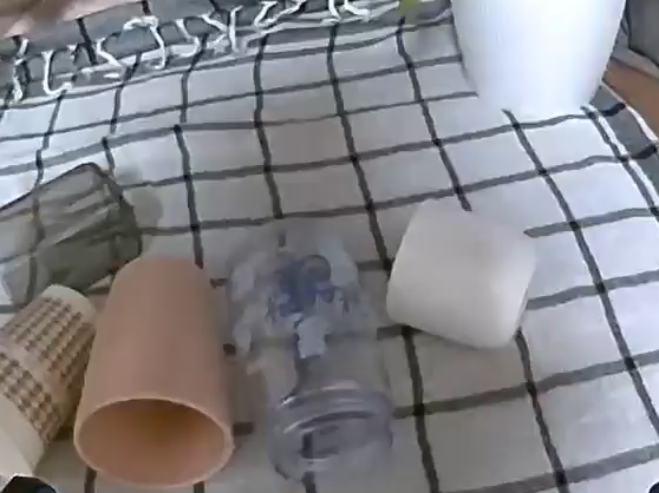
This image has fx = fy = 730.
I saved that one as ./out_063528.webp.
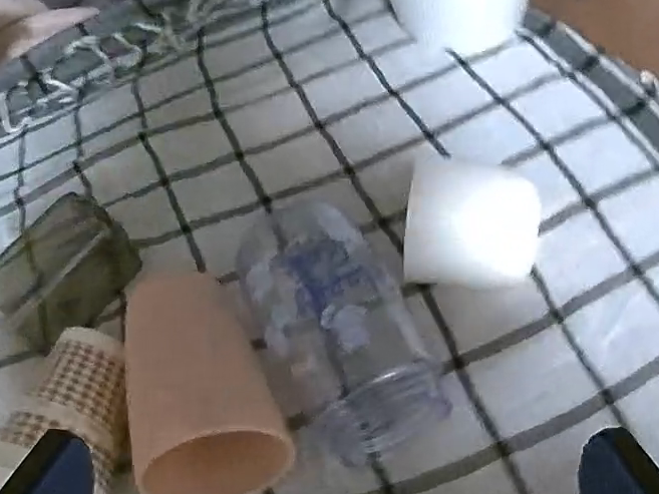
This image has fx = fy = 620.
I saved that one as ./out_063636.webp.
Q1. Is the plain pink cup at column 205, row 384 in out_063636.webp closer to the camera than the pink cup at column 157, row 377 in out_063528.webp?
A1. yes

